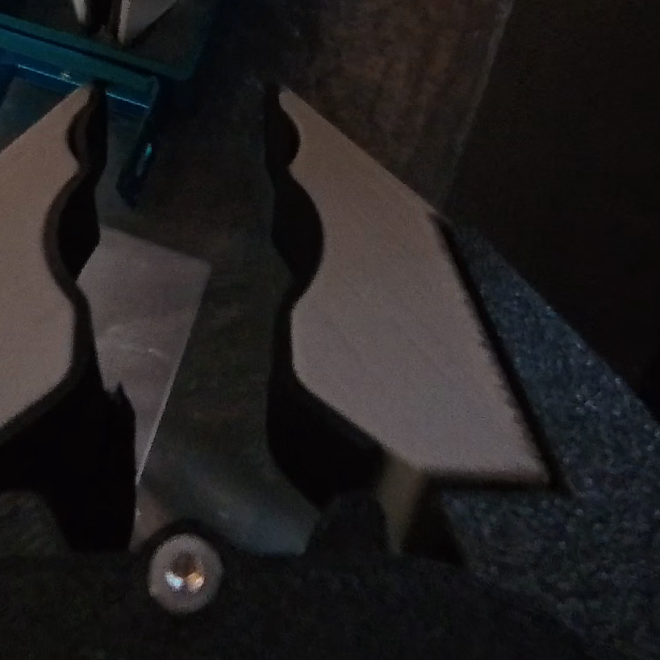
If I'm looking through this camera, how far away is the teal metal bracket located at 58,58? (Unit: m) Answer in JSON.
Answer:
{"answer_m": 0.125}
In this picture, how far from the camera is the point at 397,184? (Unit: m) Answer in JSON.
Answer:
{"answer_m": 0.104}
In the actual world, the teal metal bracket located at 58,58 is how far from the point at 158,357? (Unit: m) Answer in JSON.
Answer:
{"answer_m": 0.071}
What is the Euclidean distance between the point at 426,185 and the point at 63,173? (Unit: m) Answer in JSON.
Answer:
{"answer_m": 0.093}
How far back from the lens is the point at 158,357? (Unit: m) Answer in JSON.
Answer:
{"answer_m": 0.150}
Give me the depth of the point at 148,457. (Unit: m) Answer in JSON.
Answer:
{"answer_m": 0.150}
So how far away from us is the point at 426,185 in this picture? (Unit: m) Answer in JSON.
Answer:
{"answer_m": 0.160}
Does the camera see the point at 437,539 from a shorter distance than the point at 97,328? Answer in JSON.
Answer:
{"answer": true}
